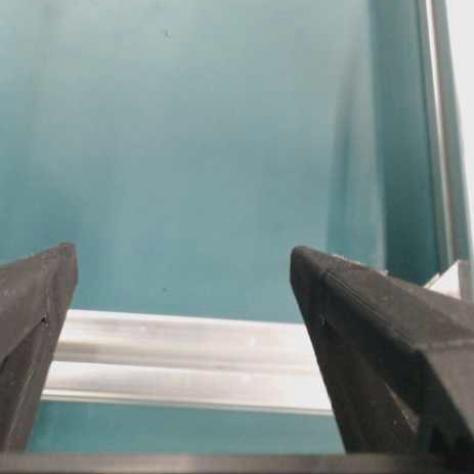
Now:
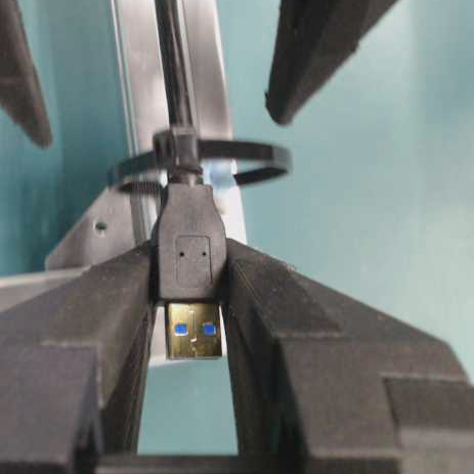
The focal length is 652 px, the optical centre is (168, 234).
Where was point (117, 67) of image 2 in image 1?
[432, 191]
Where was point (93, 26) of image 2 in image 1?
[416, 159]
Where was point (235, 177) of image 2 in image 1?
out of view
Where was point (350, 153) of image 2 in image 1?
out of view
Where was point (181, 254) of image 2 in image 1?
out of view
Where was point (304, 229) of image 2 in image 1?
out of view
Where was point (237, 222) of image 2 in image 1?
out of view
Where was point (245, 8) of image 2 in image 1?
out of view
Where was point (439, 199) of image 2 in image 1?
out of view
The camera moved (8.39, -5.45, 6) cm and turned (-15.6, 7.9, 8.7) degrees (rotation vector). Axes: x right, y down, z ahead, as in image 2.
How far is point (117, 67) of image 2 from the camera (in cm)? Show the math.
Match in image 1: (432, 191)
Lens distortion: small
Corrected for the turn = (432, 191) rotated by (15.6, -7.9, -8.7) degrees = (322, -23)
Disparity in x = 322 - 117 = 205 px
Pixels from centre = 322 - 168 = 154 px
Depth = (focal length * move right - pixels from centre * move ahead) / disparity = (652 * 8.39 - 154 * 6) / 205 = (5470.28 - 924) / 205 = 4546.28 / 205 = 22.2 cm
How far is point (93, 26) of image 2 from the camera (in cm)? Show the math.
Match in image 1: (416, 159)
Lens distortion: small
Corrected for the turn = (416, 159) rotated by (15.6, -7.9, -8.7) degrees = (304, -56)
Disparity in x = 304 - 93 = 211 px
Pixels from centre = 304 - 168 = 136 px
Depth = (focal length * move right - pixels from centre * move ahead) / disparity = (652 * 8.39 - 136 * 6) / 211 = (5470.28 - 816) / 211 = 4654.28 / 211 = 22.1 cm
